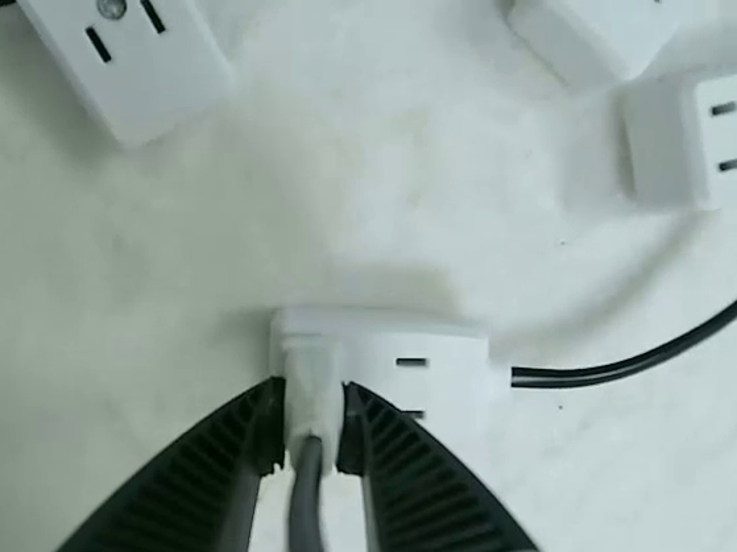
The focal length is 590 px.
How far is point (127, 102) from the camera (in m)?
0.136
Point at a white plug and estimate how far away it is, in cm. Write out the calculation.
Position in the image: (683, 117)
Endpoints: (683, 74), (683, 206)
Size in the image = 206 - 74 = 132 px
Actual size ~ 3.4 cm
Distance = focal length * actual size / size in the image = 590 * 3.4 / 132 = 15.2 cm
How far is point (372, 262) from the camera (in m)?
0.167
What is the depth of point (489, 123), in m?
0.163
